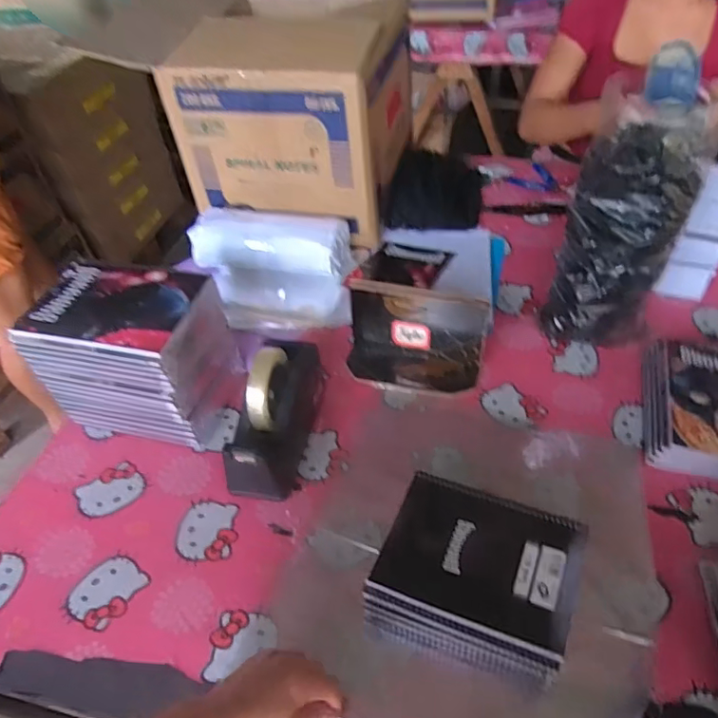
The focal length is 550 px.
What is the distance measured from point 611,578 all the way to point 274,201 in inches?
32.93

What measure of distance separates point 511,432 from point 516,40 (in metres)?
1.793

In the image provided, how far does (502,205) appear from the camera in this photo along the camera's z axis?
1168 millimetres

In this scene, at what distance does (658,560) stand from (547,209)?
0.766 m

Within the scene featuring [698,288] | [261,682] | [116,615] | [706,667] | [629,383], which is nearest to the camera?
[261,682]

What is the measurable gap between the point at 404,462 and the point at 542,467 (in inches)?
7.10

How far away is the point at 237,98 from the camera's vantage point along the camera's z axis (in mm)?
952

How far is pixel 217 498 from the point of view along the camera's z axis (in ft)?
2.304

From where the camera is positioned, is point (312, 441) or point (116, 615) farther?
point (312, 441)

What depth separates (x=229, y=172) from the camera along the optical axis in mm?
1055

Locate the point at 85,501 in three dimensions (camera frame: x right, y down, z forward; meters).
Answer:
(-0.352, 0.187, 0.718)

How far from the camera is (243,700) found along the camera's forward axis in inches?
17.37

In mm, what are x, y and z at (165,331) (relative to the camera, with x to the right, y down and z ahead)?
(-228, -29, 674)

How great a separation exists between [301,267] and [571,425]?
0.529m

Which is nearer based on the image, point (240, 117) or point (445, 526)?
point (445, 526)

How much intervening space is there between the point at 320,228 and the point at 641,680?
0.821 meters

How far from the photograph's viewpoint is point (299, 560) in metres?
0.628

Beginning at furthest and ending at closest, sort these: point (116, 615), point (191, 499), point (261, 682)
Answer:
point (191, 499)
point (116, 615)
point (261, 682)

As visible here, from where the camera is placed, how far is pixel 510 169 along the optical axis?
1.281m

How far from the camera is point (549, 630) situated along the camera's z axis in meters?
0.496

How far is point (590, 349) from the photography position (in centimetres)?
85.4

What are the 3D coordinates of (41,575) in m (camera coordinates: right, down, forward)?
(-0.374, 0.256, 0.647)
